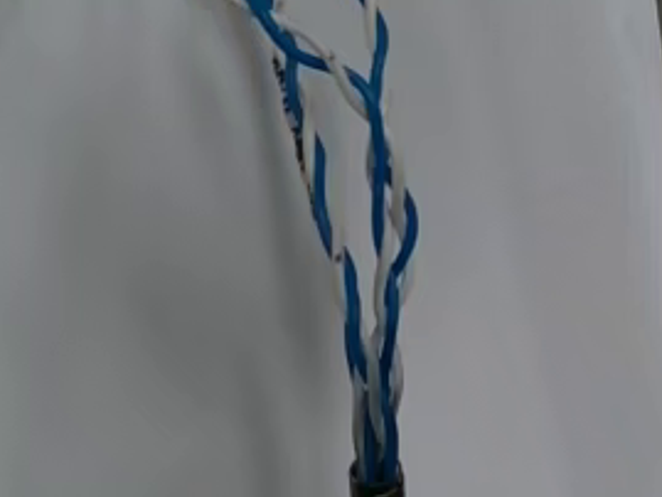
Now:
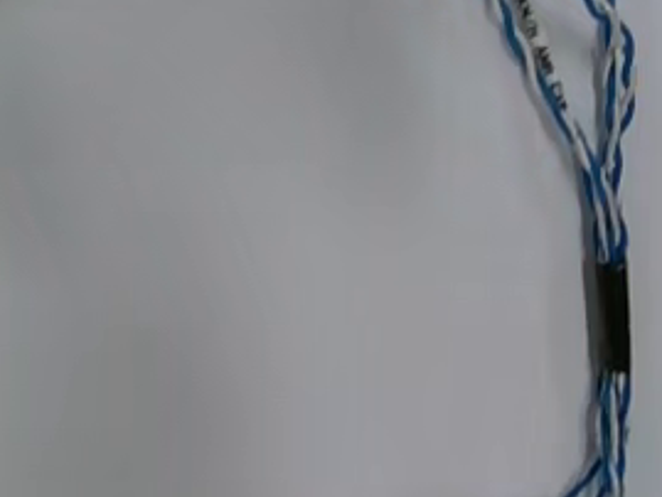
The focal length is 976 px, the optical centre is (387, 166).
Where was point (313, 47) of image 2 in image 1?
[242, 213]
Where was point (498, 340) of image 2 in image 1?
out of view
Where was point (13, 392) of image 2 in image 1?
out of view
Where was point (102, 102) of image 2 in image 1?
[8, 290]
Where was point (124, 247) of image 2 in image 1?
[46, 447]
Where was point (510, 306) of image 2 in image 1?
[491, 478]
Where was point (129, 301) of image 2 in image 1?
out of view
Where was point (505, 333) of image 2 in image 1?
out of view
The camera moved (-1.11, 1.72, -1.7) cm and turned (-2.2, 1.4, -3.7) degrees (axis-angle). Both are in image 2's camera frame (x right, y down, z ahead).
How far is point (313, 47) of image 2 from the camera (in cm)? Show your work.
In image 1: (242, 213)
Lens distortion: small
Corrected for the turn = (242, 213) rotated by (2.2, -1.4, 3.7) degrees = (216, 165)
Parallax in y = 165 - 47 = 118 px
Pixels from centre = 165 - 166 = -1 px
Depth = (focal length × move down - pixels from centre × move ahead) / parallax = (976 × 1.72 - (-1) × (-1.7)) / 118 = (1678.72 - 1.7) / 118 = 1677.02 / 118 = 14.2 cm
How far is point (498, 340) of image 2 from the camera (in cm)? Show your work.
In image 1: out of view, so can't triangulate
Depth by eye ≈ 15.7 cm
